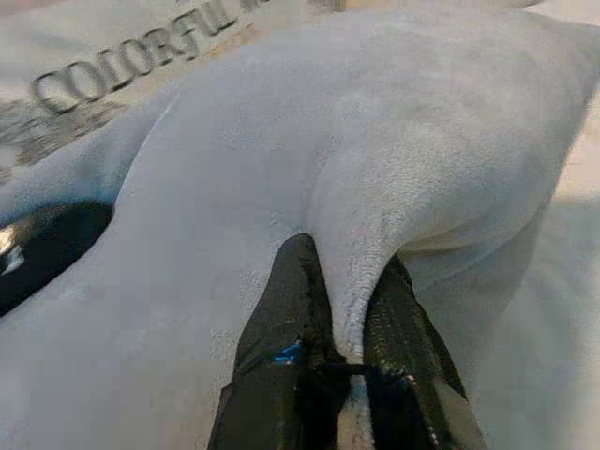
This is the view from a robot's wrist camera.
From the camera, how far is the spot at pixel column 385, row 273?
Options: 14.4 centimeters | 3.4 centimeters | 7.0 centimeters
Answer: 7.0 centimeters
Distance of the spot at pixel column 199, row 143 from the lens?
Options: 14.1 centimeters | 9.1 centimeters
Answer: 14.1 centimeters
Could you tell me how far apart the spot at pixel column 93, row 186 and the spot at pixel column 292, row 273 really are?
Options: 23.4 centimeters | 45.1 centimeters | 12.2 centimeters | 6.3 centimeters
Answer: 12.2 centimeters
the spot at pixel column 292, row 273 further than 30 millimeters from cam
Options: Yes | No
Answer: Yes
